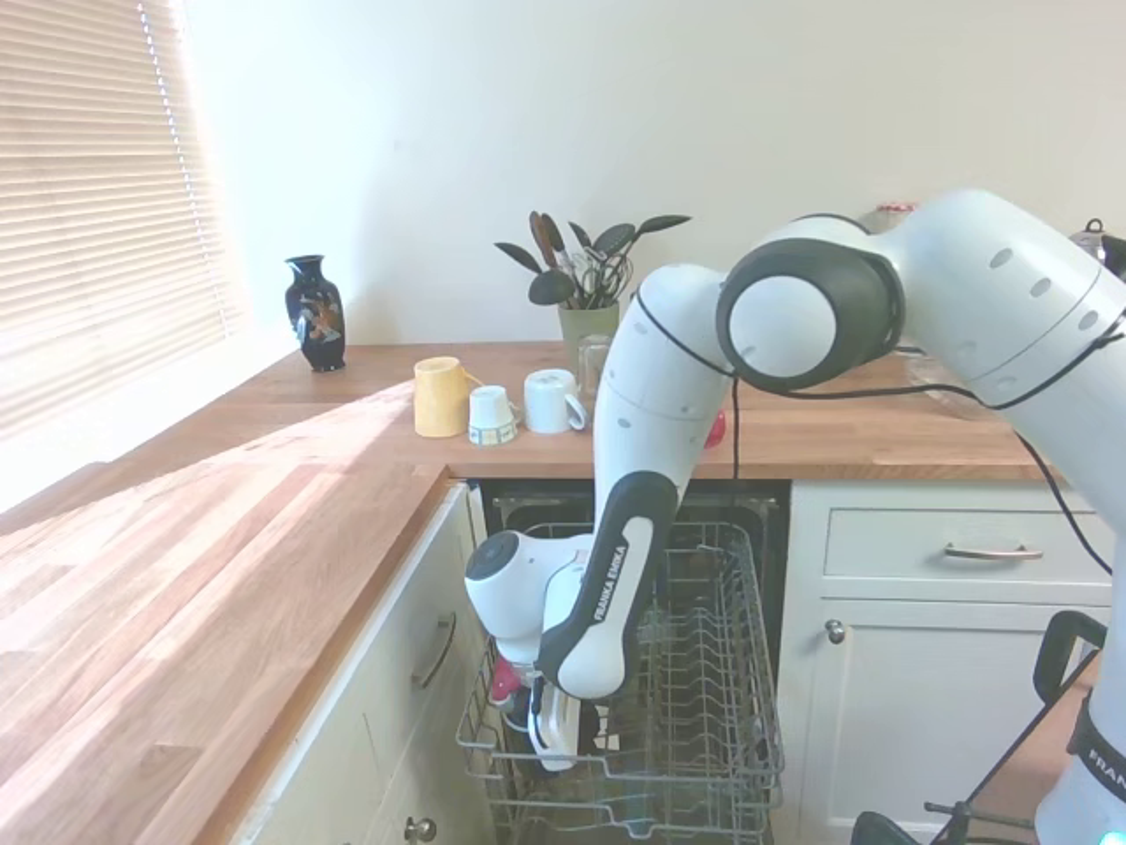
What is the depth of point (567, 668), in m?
0.659
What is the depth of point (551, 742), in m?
0.764
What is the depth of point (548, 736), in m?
0.762
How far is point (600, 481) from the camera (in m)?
0.625
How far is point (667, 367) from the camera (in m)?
0.575
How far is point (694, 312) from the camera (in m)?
0.558
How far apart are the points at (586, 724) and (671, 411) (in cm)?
53.7
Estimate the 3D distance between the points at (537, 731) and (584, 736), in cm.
14.1
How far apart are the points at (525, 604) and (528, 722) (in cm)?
14.2
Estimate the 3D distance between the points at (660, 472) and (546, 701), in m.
0.341
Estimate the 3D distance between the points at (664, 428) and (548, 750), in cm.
40.8
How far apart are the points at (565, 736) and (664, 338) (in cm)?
47.6
